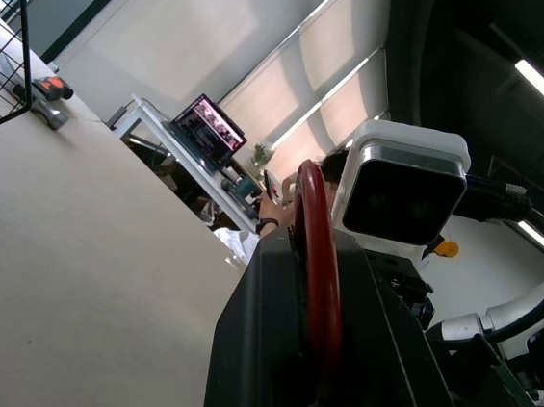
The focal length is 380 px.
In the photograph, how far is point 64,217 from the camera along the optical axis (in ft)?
1.018

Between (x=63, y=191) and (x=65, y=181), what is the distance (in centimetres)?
2.8

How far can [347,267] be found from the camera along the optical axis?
7.1 cm

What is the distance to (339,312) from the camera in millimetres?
61

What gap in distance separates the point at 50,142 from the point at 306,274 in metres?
0.431

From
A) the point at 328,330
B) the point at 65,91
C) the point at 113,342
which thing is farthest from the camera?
the point at 65,91

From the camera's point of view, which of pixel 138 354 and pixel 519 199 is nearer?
pixel 519 199

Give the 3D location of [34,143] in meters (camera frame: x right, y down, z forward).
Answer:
(-0.240, -0.061, 0.376)

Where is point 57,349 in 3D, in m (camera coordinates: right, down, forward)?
(-0.118, 0.081, 0.203)

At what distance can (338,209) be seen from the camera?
0.165m

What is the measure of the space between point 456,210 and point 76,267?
25.3 cm

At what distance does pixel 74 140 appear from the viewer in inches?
18.72

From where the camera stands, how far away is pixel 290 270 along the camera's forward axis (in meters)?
0.070

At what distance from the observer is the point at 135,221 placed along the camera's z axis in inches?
16.62

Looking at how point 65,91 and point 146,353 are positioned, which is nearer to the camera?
point 146,353

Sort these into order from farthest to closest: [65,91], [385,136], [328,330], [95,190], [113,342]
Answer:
[65,91], [95,190], [113,342], [385,136], [328,330]

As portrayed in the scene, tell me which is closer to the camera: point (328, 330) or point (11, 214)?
point (328, 330)

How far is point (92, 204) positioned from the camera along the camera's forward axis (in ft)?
1.224

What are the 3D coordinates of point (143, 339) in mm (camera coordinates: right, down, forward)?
(-93, 99, 270)

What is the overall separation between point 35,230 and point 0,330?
100 mm

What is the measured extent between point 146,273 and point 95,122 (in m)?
0.340

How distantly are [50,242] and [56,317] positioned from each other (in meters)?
0.072

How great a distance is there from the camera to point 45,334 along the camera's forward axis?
205 millimetres
